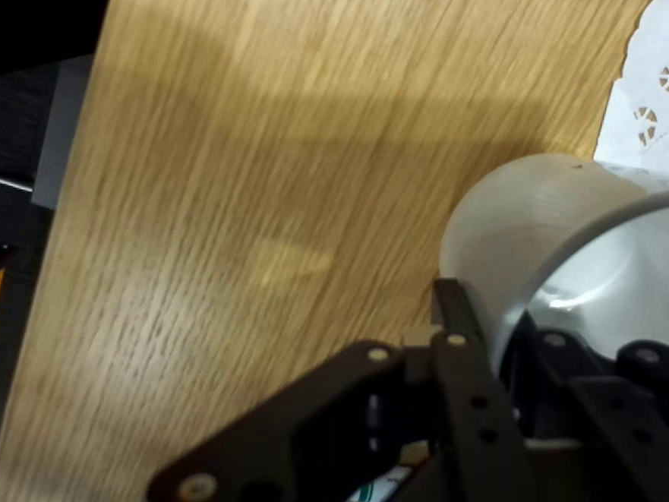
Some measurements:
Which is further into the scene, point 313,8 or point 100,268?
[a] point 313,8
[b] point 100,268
[b]
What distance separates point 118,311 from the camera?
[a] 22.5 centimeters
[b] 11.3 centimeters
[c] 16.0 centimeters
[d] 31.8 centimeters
[a]
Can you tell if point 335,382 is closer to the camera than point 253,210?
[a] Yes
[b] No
[a]
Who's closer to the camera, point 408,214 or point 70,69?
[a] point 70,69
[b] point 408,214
[b]
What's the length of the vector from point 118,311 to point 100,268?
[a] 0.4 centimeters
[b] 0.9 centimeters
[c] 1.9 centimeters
[c]
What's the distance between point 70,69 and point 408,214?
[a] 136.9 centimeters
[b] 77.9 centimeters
[b]
